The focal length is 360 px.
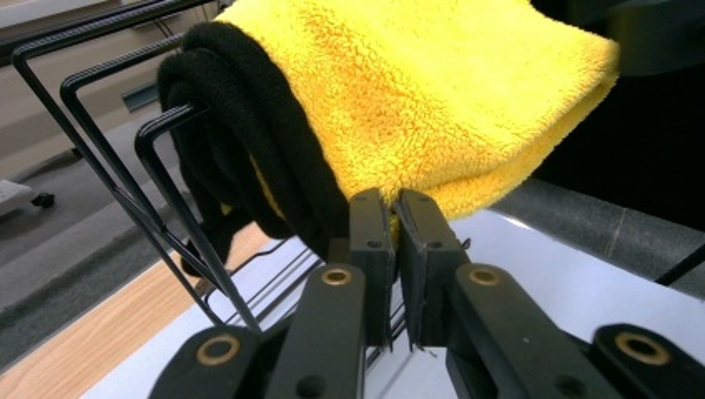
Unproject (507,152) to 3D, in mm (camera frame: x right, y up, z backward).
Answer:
(54, 17, -126)

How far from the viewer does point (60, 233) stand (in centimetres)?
132.7

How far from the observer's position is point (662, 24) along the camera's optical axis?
11.6 centimetres

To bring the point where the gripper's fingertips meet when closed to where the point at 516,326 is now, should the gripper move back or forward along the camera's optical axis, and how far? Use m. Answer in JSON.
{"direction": "back", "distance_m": 0.065}

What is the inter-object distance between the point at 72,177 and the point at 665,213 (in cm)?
227.8

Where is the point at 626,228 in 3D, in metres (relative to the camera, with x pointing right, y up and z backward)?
(0.916, -0.097, -1.201)

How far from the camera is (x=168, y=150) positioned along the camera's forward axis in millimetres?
1671

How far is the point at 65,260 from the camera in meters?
1.230

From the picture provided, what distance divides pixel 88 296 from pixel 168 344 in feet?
3.428

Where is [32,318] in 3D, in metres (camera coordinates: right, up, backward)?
(-0.961, -0.356, -1.074)

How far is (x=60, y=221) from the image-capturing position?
1371 millimetres

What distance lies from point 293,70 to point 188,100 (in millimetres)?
30

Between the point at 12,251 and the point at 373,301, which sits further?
the point at 12,251

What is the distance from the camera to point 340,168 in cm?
10.1

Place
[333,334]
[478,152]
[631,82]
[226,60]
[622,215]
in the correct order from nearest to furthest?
[333,334] < [226,60] < [478,152] < [631,82] < [622,215]

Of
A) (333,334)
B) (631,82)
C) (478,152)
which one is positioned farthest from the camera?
(631,82)

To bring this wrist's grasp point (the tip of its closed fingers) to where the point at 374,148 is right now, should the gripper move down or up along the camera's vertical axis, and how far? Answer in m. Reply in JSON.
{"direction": "up", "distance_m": 0.022}

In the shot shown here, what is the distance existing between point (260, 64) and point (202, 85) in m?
0.016

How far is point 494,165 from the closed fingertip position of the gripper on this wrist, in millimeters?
47

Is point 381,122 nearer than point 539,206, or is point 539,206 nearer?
point 381,122

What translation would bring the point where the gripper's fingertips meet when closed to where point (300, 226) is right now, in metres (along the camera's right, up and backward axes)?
(-0.027, -0.001, -0.005)

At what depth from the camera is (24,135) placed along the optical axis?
1041 mm

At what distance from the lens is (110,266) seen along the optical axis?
1200 mm

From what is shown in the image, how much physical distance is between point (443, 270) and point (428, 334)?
0.015 m

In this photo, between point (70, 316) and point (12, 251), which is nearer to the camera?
point (70, 316)

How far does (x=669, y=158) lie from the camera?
102.3cm

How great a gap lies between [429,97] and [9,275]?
63.90 inches
